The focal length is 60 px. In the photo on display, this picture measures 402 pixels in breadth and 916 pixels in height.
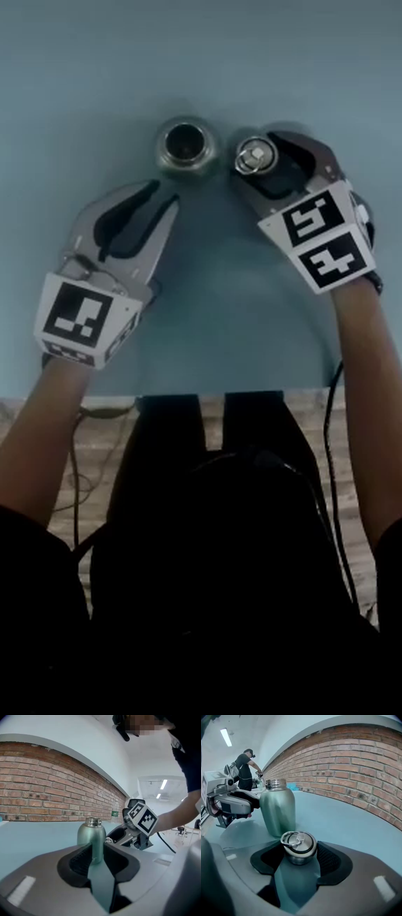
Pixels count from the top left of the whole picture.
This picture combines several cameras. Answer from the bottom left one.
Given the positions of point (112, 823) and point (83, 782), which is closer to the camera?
point (83, 782)

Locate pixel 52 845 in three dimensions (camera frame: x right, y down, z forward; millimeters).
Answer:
(-177, 111, 171)

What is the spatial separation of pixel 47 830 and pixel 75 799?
1.285 ft

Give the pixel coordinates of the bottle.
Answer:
(91, 836)

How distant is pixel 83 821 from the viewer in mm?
648

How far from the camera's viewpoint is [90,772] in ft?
2.114

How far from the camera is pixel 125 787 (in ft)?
3.893

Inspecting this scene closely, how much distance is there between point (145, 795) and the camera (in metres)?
2.094

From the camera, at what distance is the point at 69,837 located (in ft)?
0.860

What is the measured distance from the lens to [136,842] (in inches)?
7.22

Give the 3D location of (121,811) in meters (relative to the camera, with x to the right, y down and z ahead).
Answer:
(0.519, -0.104, 1.466)

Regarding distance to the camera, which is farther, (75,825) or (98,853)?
(75,825)

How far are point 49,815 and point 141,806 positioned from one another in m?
0.592

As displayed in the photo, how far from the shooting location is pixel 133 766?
1.449 m

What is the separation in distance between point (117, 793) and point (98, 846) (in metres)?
1.277

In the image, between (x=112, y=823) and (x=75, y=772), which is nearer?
(x=75, y=772)

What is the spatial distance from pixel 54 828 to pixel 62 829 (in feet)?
0.169

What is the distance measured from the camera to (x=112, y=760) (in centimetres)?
74.3
